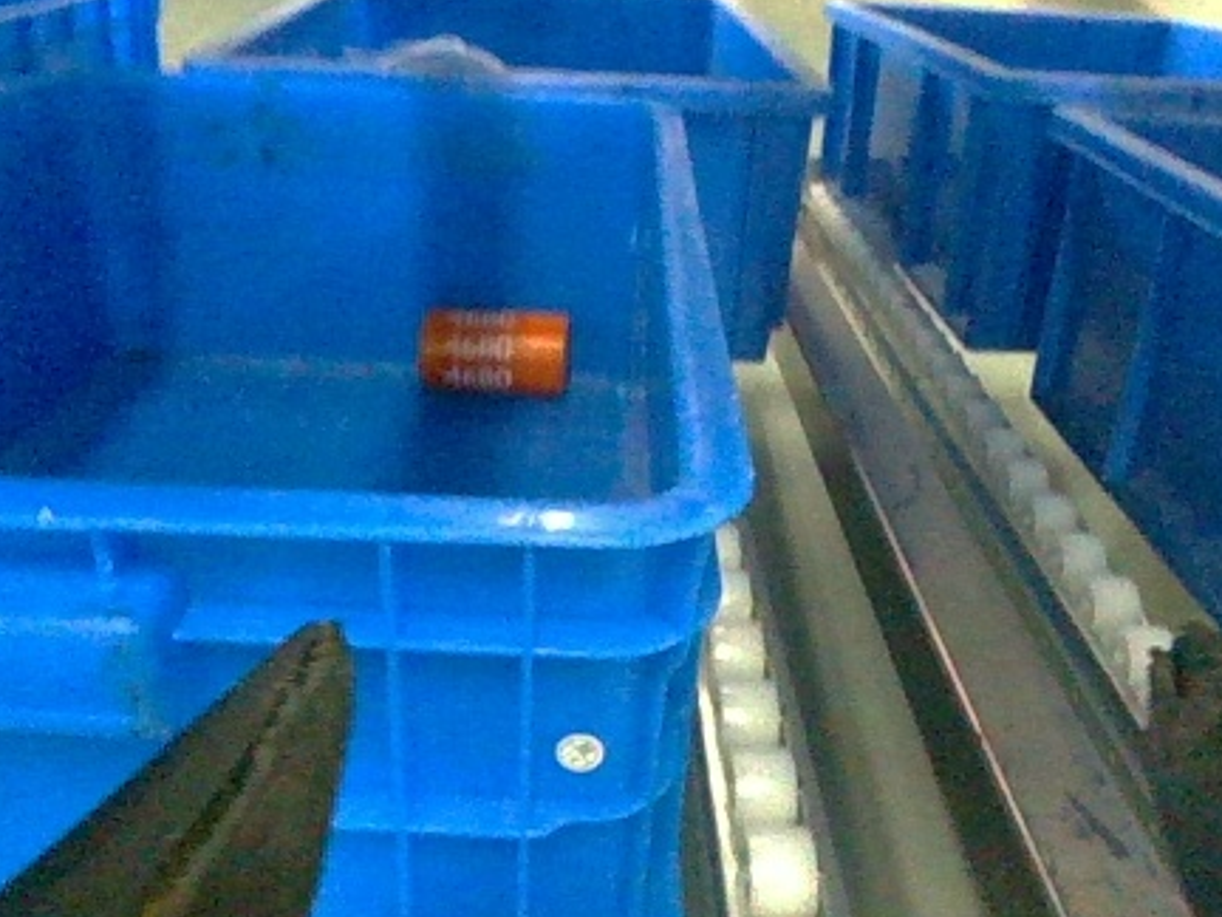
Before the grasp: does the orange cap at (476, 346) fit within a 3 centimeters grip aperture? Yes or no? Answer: no
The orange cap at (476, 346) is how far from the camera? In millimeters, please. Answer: around 595 millimeters
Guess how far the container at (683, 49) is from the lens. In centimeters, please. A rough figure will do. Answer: around 99 centimeters
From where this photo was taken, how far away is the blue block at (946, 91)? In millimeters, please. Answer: around 730 millimeters
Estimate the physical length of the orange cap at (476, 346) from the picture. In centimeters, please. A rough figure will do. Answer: around 8 centimeters
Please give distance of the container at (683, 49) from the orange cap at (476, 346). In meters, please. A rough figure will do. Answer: around 0.50 meters
